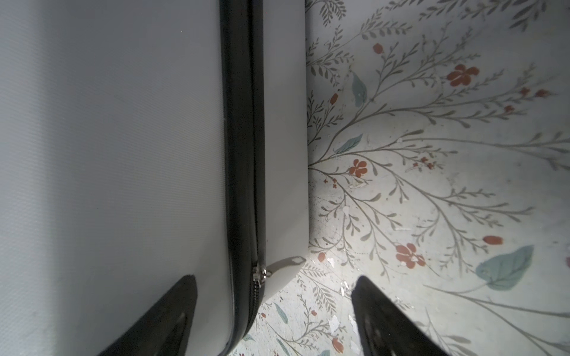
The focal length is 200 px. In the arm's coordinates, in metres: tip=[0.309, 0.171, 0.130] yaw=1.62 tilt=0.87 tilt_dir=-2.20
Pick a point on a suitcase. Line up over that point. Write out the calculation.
Suitcase: at (155, 204)
Spot straight below the gripper: (360, 236)
Offset right in the picture ≈ -0.035 m
Offset up in the picture ≈ 0.038 m
Picture right, in the arm's axes = (cos(yaw), sin(yaw)) = (cos(1.62), sin(1.62)) = (-0.049, 0.999)
Picture up, in the arm's axes = (-sin(yaw), cos(yaw)) = (-0.999, -0.049)
Move = offset right · picture right + offset up · picture up = -0.035 · (-0.049, 0.999) + 0.038 · (-0.999, -0.049) = (-0.036, -0.037) m
Target = tip + move = (0.309, 0.171) + (-0.036, -0.037) = (0.273, 0.134) m
Length of the move = √((-0.036)² + (-0.037)²) = 0.052 m
Lined up before the move (within 0.02 m)? 0.052 ≥ 0.02, so no
